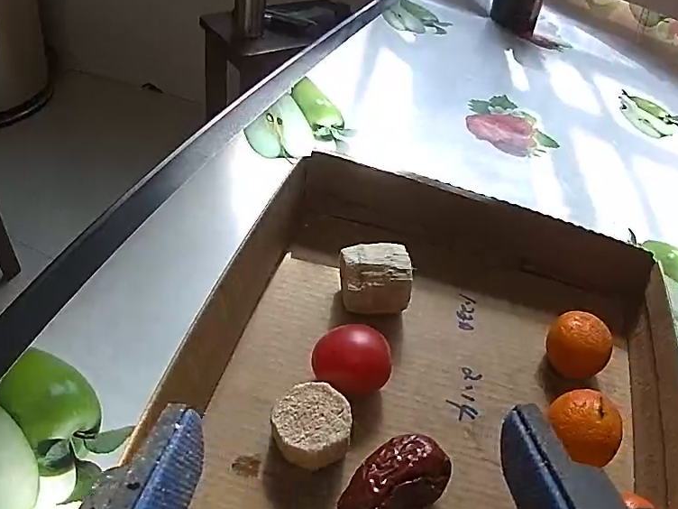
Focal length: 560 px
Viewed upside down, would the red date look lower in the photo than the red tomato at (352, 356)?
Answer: No
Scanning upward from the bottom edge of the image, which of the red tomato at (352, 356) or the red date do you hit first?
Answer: The red date
